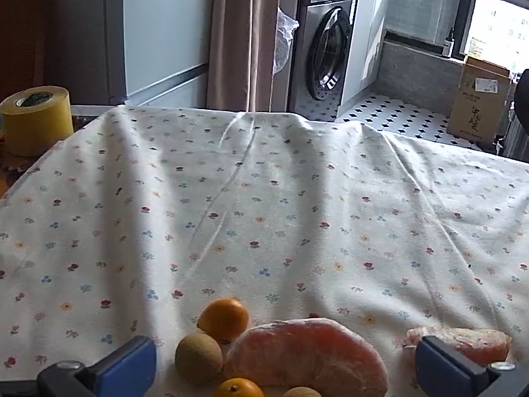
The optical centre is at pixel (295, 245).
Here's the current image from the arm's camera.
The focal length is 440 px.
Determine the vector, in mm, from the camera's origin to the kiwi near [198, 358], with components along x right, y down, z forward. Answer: (-46, 63, 220)
